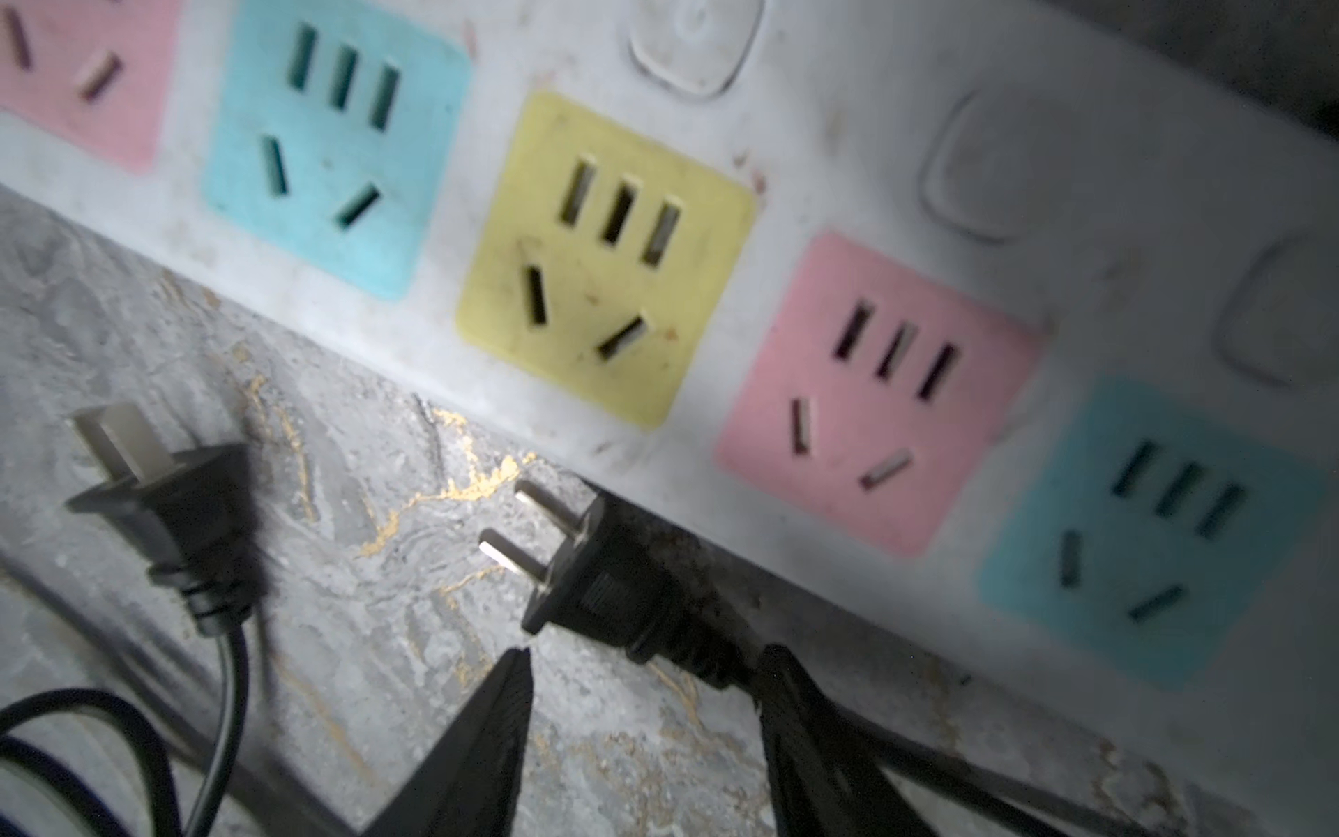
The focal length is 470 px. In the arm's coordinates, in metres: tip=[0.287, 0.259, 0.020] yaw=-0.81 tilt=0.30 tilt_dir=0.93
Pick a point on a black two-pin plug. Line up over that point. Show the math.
Black two-pin plug: pixel (593, 572)
Going straight down, the gripper lands at: (651, 675)
Error right in the picture: about -0.011 m
Error up in the picture: about 0.022 m
Picture right, in the arm's axes = (cos(yaw), sin(yaw)) = (cos(-0.81), sin(-0.81)) = (0.689, -0.724)
Picture up, in the arm's axes = (-sin(yaw), cos(yaw)) = (0.724, 0.689)
Move = error right * picture right + error up * picture up = -0.011 * (0.689, -0.724) + 0.022 * (0.724, 0.689) = (0.008, 0.023) m
New position = tip + move = (0.287, 0.259) + (0.008, 0.023) = (0.295, 0.282) m
Length of the move = sqrt(0.008^2 + 0.023^2) = 0.024 m
Already lined up (within 0.02 m)? 0.024 >= 0.02, so no
